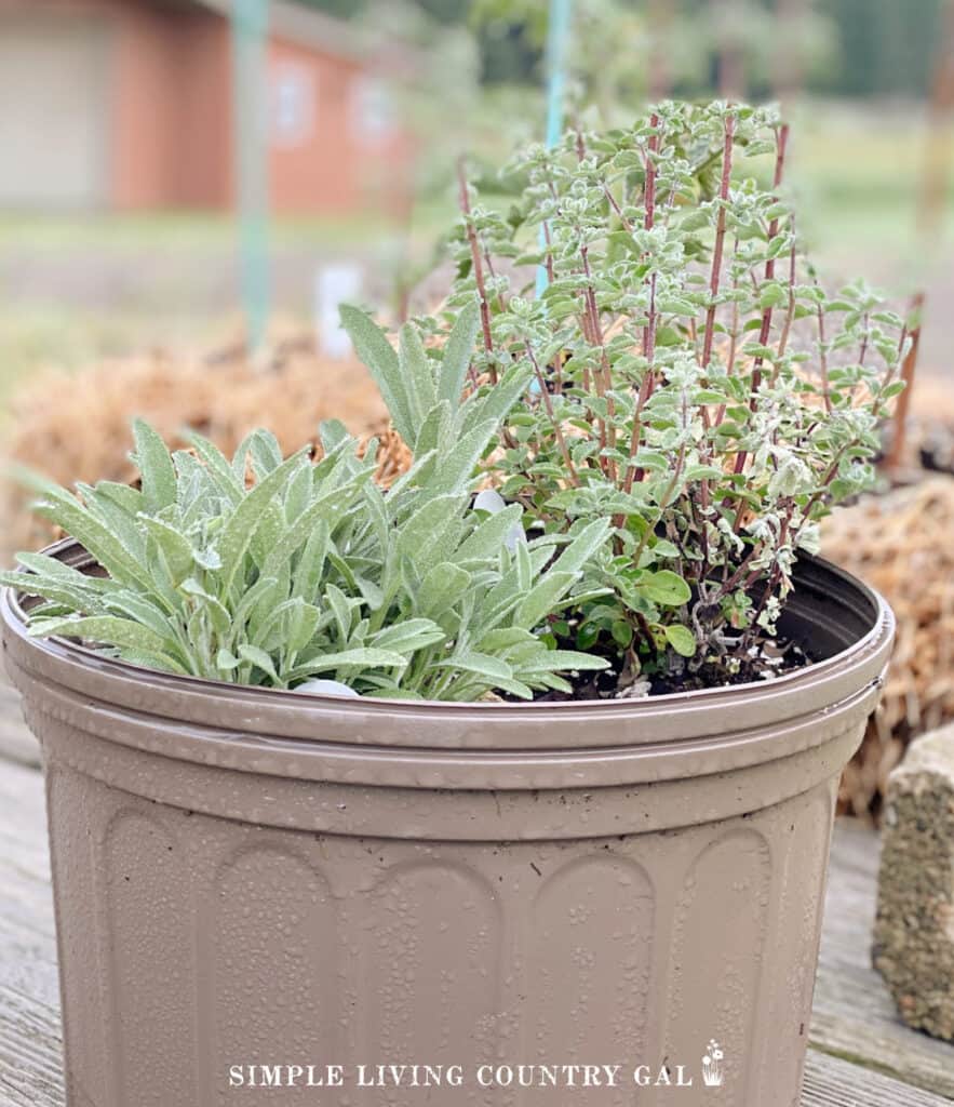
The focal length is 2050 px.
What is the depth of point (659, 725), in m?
0.800
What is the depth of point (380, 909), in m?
0.817
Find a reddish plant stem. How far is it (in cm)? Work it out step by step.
Location: (649, 324)
Edges: (630, 491), (653, 111)
Span in pixels = sqrt((653 - 630)^2 + (491 - 111)^2) = 381 px
Actual span: about 16.7 cm
Depth = focal length * actual span / span in pixels = 2050 * 16.7 / 381 = 89.9 cm
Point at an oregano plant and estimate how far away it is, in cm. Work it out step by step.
Location: (674, 381)
Edges: (639, 120), (723, 678)
Span in pixels = sqrt((723 - 639)^2 + (678 - 120)^2) = 564 px
Actual span: about 25.7 cm
Depth = focal length * actual span / span in pixels = 2050 * 25.7 / 564 = 93.4 cm
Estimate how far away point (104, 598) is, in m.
0.856
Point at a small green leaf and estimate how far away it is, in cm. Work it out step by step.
Location: (153, 467)
Edges: (142, 419), (163, 507)
Span in pixels = sqrt((163 - 142)^2 + (507 - 419)^2) = 90 px
Actual span: about 4.0 cm
Depth = focal length * actual span / span in pixels = 2050 * 4.0 / 90 = 91.1 cm
